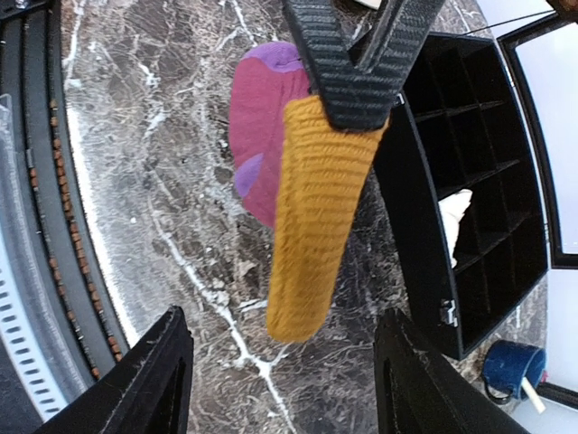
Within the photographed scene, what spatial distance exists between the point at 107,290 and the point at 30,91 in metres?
0.204

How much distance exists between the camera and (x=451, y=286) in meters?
0.262

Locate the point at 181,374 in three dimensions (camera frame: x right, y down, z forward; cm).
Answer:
(-2.6, 4.2, 7.2)

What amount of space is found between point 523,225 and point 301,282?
43.7cm

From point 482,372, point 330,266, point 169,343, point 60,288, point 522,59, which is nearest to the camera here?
point 169,343

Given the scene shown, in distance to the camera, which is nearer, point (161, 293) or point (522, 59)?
point (161, 293)

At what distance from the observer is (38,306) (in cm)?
20.8

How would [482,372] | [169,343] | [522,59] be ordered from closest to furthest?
1. [169,343]
2. [522,59]
3. [482,372]

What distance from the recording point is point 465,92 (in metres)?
0.319

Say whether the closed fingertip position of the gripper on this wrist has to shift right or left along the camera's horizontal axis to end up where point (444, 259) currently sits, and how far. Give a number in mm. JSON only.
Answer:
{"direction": "right", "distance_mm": 154}

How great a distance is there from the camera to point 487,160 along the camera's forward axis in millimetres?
326

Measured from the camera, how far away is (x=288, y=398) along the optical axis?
285 mm

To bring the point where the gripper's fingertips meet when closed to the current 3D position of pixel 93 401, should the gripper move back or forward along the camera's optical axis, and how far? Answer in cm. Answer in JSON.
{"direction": "back", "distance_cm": 4.0}

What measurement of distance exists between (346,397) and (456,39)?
438 millimetres

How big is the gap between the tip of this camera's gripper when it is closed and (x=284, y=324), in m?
0.010

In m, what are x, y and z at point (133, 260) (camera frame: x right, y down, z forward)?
(-0.126, 0.037, 0.244)

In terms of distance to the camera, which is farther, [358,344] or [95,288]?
[358,344]

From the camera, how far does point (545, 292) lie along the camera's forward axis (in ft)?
1.544

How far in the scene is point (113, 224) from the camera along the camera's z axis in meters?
0.239

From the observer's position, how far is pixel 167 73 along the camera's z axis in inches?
10.08

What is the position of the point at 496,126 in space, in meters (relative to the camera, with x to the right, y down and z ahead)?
(0.307, -0.130, 0.354)

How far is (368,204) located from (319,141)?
254mm

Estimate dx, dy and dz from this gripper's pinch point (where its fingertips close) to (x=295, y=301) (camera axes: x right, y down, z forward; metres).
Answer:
(0.004, -0.005, 0.009)

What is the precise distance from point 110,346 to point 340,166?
0.261m

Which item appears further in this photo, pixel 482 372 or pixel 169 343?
pixel 482 372

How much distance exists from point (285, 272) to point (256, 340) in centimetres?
21.4

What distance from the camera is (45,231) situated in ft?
0.716
